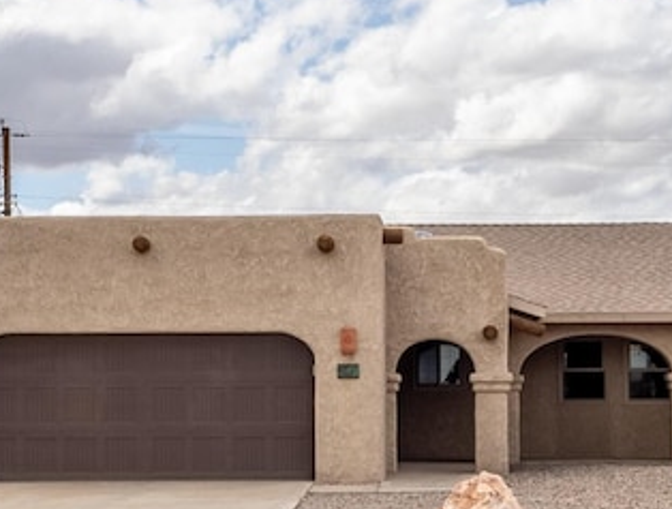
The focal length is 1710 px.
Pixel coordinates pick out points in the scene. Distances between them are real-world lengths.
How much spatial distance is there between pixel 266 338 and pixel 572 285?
22.8 feet

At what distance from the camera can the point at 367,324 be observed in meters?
24.7

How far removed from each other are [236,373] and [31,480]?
335 centimetres

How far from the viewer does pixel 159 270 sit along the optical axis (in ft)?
81.8

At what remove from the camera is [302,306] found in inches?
976

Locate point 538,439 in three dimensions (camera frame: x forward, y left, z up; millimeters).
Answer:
(29954, -3556, -3261)

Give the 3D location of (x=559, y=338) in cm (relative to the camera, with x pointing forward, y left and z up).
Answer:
(2880, -379, -143)

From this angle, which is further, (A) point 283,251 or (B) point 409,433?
(B) point 409,433

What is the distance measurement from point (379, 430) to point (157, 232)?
4.32 meters

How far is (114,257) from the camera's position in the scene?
25033mm

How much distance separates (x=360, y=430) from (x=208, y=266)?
324 cm

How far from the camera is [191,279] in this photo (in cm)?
2483

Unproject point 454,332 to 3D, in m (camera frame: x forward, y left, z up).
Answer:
(26.07, -1.81, -1.19)

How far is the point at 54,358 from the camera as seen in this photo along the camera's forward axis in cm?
2529

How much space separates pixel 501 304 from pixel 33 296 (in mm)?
6943

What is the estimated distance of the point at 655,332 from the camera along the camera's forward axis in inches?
1124

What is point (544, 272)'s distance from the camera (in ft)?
99.9

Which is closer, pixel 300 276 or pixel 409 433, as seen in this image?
pixel 300 276

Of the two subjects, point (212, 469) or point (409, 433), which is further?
point (409, 433)

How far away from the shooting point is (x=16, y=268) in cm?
2514

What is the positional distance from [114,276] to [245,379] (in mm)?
2403
